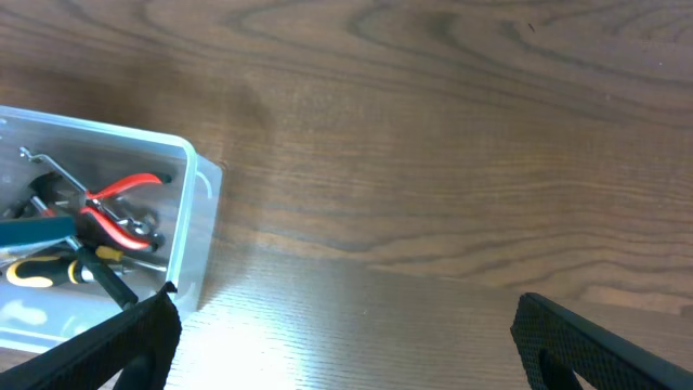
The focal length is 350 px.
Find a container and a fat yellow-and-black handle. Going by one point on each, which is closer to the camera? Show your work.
Container: at (104, 152), depth ≈ 38.2 cm
Fat yellow-and-black handle: at (47, 271), depth ≈ 34.2 cm
Comparison: 34.2 < 38.2
Closer to the camera: fat yellow-and-black handle
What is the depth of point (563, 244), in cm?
36.3
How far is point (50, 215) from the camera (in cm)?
36.1
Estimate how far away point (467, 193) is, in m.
0.37
